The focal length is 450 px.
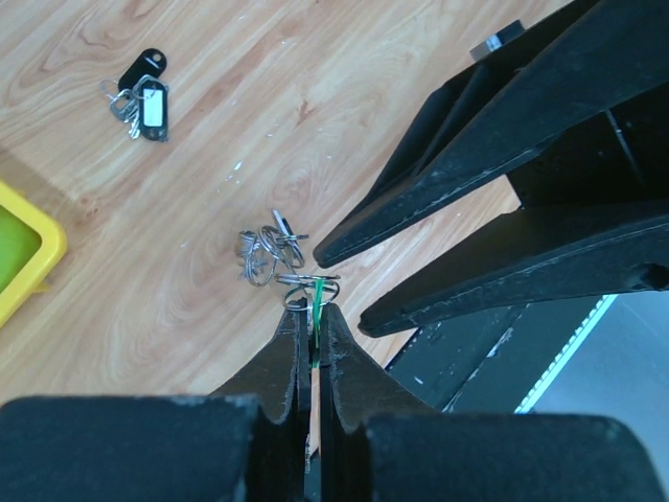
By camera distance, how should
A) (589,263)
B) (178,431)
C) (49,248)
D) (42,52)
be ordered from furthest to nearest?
(42,52), (49,248), (589,263), (178,431)

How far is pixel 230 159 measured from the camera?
37.7 cm

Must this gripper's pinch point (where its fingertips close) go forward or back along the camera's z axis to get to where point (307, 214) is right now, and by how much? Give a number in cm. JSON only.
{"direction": "forward", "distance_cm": 24.0}

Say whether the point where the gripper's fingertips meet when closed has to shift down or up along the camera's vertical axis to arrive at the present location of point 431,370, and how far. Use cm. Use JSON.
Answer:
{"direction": "down", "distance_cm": 8.8}

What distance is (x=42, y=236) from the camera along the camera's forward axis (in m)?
0.29

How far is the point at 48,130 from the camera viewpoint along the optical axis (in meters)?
0.35

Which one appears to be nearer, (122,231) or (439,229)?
(122,231)

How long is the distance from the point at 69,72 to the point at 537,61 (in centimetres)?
37.4

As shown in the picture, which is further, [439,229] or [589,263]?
[439,229]

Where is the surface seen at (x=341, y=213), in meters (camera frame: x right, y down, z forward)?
(0.005, -0.032, 0.394)

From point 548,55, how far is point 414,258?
31.2cm

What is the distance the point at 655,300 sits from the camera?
454 mm

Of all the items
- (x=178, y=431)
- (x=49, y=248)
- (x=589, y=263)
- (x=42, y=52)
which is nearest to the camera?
(x=178, y=431)

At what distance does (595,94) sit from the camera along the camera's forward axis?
99 millimetres

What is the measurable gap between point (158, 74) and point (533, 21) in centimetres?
35.4

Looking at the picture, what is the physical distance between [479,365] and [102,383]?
12.61 inches

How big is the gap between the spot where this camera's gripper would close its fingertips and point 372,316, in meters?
0.02

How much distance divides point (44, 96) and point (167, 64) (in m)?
0.10

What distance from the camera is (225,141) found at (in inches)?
14.81

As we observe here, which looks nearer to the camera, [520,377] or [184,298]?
[184,298]

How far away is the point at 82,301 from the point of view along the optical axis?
349 millimetres

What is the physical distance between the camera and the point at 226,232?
1.227 ft

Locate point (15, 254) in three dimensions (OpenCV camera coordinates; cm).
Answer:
(-21.2, 0.2, 29.0)

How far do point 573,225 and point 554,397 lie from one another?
359mm

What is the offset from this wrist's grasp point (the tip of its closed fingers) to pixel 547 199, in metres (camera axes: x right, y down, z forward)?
(0.079, -0.036, 0.007)

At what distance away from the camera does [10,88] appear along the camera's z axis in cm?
34.3

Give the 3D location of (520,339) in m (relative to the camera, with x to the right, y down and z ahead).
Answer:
(0.170, 0.081, 0.419)
